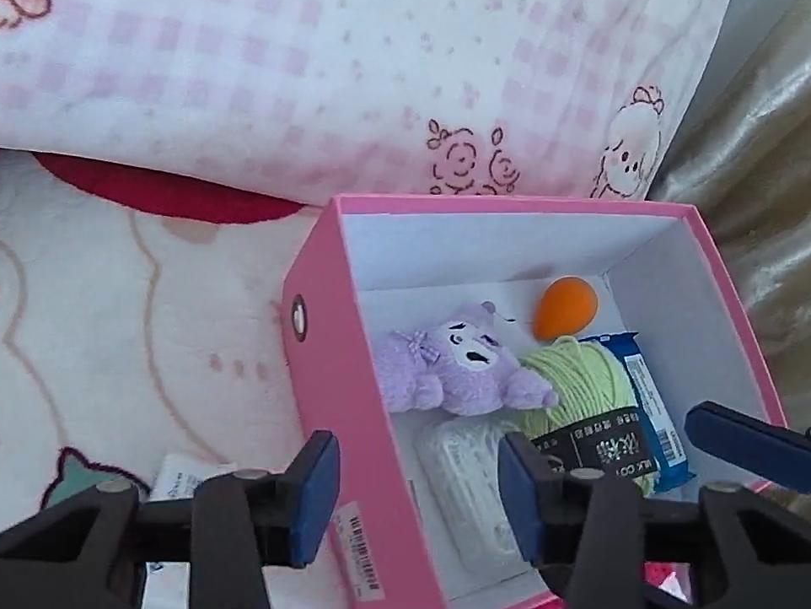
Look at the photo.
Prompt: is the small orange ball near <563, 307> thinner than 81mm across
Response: Yes

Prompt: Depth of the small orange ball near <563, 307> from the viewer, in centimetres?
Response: Depth: 43.8cm.

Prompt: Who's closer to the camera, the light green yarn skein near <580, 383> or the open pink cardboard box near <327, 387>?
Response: That would be the open pink cardboard box.

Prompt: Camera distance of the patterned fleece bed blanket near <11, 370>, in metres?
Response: Its depth is about 0.279m.

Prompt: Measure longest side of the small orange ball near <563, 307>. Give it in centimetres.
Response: It's about 5.5cm long.

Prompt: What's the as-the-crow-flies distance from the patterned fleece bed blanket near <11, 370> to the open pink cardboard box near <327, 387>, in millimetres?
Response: Estimated: 169mm.

